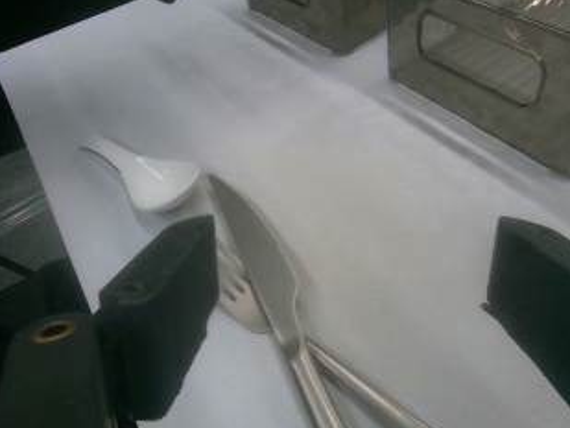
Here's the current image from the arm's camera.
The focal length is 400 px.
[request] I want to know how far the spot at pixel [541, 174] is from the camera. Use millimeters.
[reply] About 215 millimeters.
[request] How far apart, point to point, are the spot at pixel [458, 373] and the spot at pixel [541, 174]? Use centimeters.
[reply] About 12.6 centimeters.
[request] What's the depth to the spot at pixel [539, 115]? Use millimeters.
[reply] About 198 millimeters.
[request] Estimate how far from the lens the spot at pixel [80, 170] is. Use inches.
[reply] About 11.6 inches.
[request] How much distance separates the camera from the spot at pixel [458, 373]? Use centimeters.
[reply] About 16.4 centimeters.
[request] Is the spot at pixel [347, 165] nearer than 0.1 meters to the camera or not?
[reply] No.
